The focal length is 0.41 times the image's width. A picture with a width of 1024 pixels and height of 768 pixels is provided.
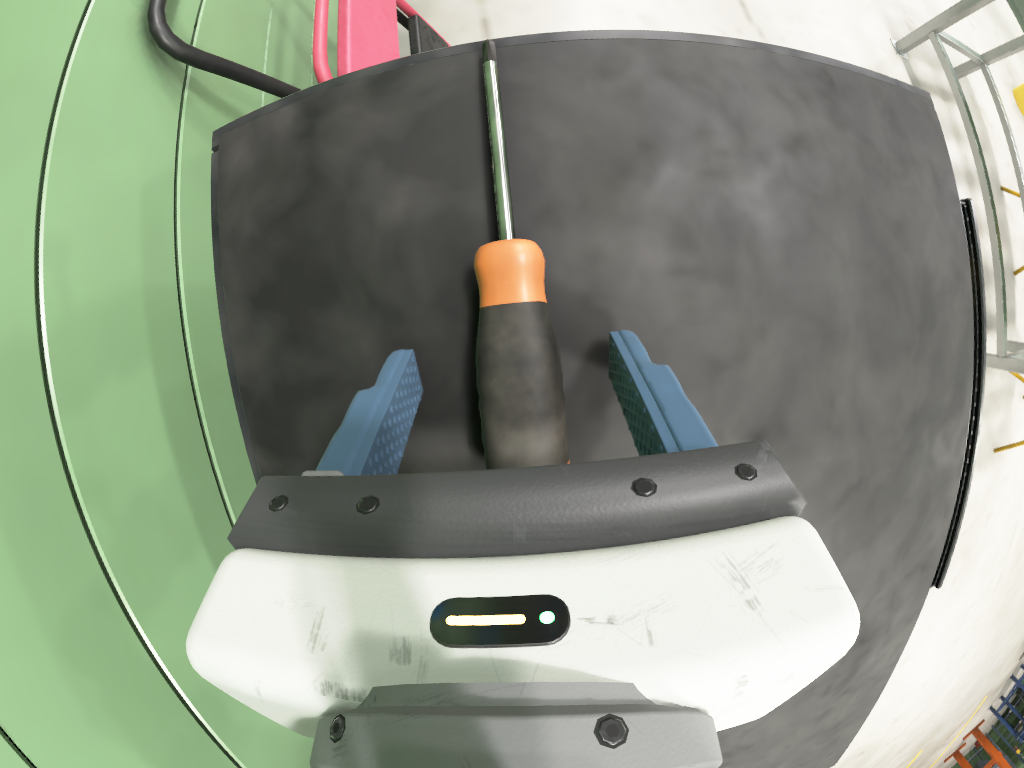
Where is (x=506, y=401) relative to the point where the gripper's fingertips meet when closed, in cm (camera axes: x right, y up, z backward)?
(-0.2, -1.5, 1.8)

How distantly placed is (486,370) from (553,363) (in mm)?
24

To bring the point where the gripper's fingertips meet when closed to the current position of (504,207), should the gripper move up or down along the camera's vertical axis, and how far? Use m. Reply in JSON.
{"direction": "up", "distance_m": 0.058}

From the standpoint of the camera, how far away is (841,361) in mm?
166

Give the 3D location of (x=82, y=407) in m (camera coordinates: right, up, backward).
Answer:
(-0.360, -0.020, -0.214)

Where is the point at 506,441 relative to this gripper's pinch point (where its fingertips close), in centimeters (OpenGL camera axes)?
(-0.2, -2.9, 1.7)

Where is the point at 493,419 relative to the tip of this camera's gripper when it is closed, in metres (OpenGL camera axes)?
(-0.007, -0.021, 0.015)

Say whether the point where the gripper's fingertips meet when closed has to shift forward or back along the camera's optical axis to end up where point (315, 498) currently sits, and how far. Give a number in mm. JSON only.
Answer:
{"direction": "back", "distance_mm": 90}

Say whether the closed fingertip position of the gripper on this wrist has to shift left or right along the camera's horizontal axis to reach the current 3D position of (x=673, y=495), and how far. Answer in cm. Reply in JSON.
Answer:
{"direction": "right", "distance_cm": 2.8}

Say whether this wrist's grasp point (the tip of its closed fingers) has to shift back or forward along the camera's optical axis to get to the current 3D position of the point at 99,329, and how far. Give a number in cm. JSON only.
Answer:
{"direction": "forward", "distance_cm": 7.5}

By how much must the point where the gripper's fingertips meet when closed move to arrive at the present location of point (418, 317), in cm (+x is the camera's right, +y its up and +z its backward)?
(-4.0, 1.9, -0.7)

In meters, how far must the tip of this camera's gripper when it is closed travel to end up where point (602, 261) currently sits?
0.06

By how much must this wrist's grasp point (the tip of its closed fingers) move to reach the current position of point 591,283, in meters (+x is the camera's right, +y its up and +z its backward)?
(0.032, 0.033, -0.002)

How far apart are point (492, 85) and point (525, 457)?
15.2cm

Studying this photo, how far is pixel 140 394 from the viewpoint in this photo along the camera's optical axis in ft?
0.94

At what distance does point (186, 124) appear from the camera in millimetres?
327

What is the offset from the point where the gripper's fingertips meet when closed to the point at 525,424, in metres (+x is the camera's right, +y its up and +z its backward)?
(0.004, -0.023, 0.019)

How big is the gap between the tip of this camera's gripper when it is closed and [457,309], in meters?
0.03

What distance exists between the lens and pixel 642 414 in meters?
0.11
